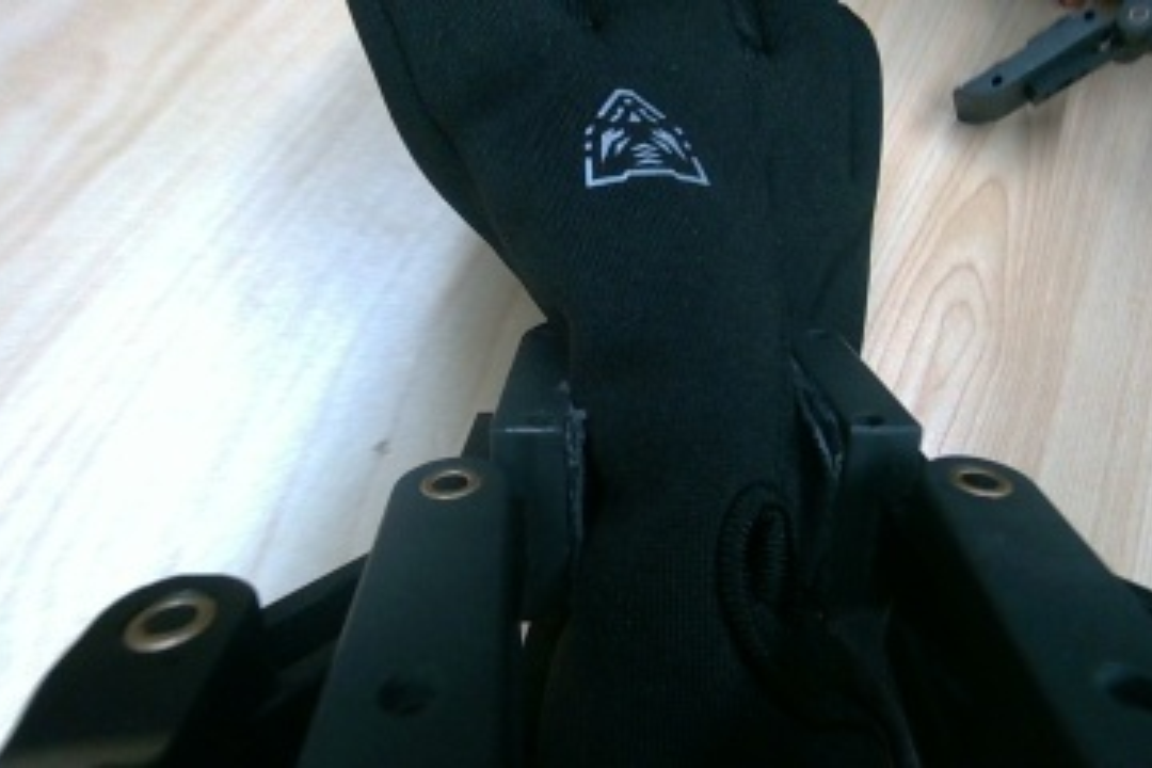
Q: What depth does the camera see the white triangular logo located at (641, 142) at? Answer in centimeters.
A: 9.7 centimeters
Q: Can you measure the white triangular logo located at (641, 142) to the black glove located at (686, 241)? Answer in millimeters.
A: 17 millimeters
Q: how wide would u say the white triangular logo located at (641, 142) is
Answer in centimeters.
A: 1.4 centimeters
